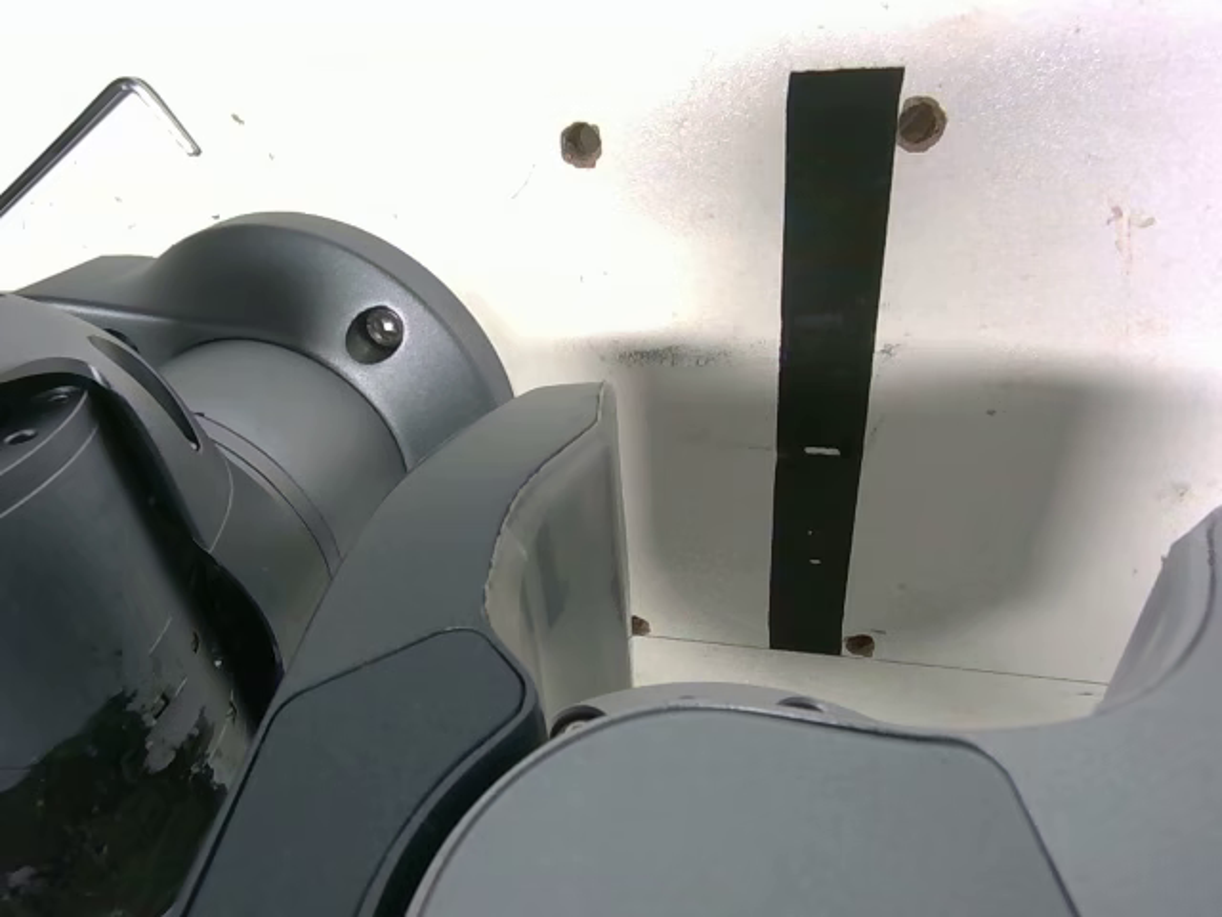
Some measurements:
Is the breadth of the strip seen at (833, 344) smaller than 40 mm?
Yes
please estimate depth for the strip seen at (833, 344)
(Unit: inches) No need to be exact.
Roughly 6 in
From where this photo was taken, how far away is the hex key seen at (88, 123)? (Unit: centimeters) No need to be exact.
Roughly 17 cm
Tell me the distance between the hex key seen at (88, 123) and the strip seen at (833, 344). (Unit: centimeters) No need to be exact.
Roughly 18 cm
